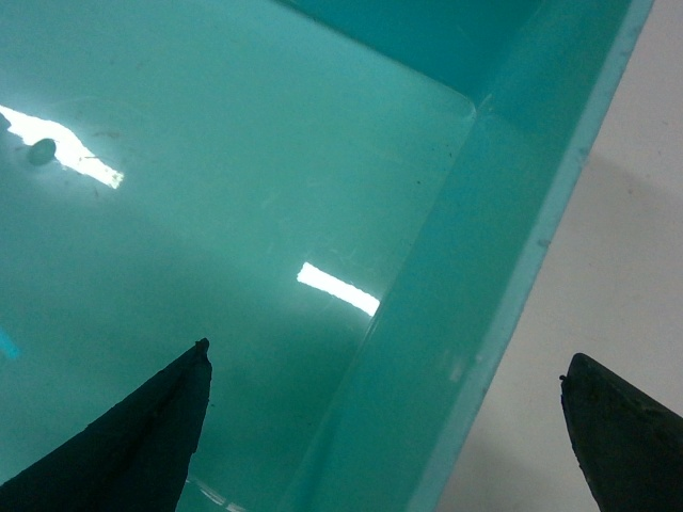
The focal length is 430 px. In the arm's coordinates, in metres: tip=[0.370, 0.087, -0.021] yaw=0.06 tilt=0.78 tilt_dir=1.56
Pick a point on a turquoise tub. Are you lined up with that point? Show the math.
Turquoise tub: pixel (321, 187)
Going straight down, the gripper lands at: (362, 366)
Gap right in the picture ≈ -0.017 m
Gap up in the picture ≈ 0.070 m
Picture right, in the arm's axes = (cos(yaw), sin(yaw)) = (cos(0.06), sin(0.06)) = (0.998, 0.060)
Picture up, in the arm's axes = (-sin(yaw), cos(yaw)) = (-0.060, 0.998)
Move = gap right * picture right + gap up * picture up = -0.017 * (0.998, 0.060) + 0.070 * (-0.060, 0.998) = (-0.021, 0.069) m
New position = tip + move = (0.370, 0.087) + (-0.021, 0.069) = (0.349, 0.156) m
Distance to move = sqrt((-0.021)^2 + 0.069^2) = 0.072 m
Lined up (within 0.02 m)? 0.072 >= 0.02, so no
